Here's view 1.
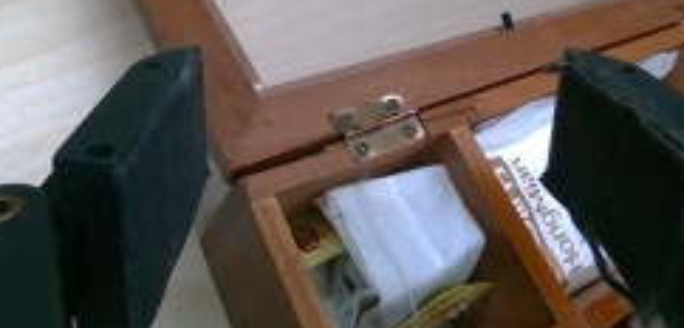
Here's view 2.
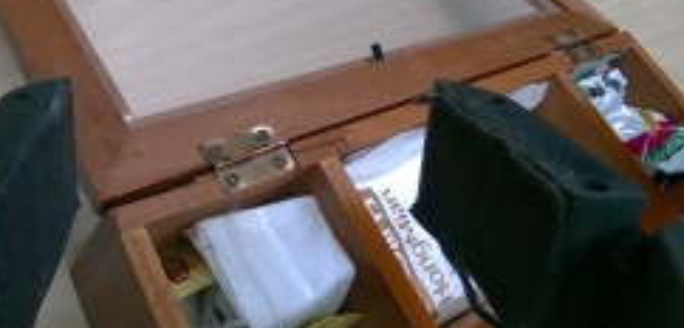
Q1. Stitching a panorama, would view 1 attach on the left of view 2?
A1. yes

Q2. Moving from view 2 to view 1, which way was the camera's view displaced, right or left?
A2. left

